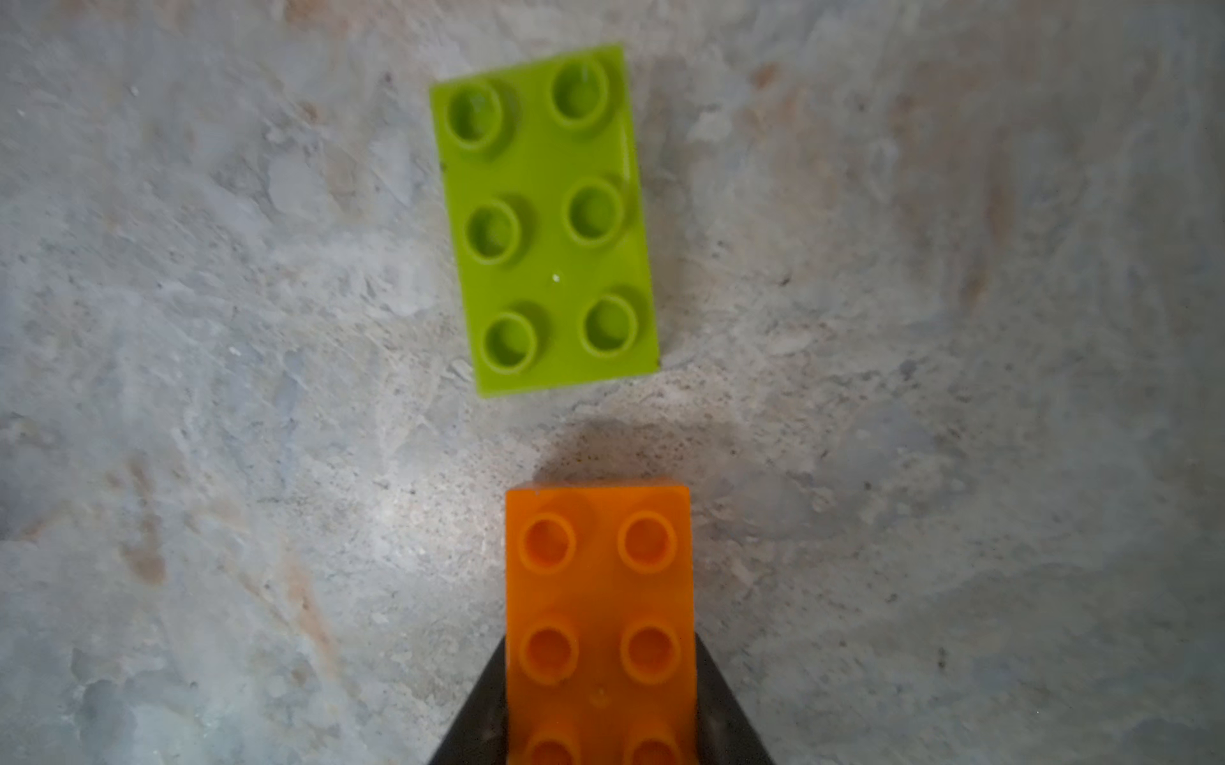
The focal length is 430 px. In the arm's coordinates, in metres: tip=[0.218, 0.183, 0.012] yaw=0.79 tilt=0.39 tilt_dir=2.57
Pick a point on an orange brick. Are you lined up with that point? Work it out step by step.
Orange brick: pixel (597, 569)
Going straight down, the gripper lands at: (596, 650)
Error right in the picture ≈ 0.002 m
Error up in the picture ≈ 0.026 m
Picture right, in the arm's axes = (cos(yaw), sin(yaw)) = (cos(0.79), sin(0.79)) = (0.704, 0.710)
Picture up, in the arm's axes = (-sin(yaw), cos(yaw)) = (-0.710, 0.704)
Move = error right × picture right + error up × picture up = 0.002 × (0.704, 0.710) + 0.026 × (-0.710, 0.704) = (-0.017, 0.020) m
New position = tip + move = (0.218, 0.183) + (-0.017, 0.020) = (0.201, 0.203) m
Length of the move = √((-0.017)² + 0.020²) = 0.026 m
Lined up (within 0.02 m)? 0.026 ≥ 0.02, so no
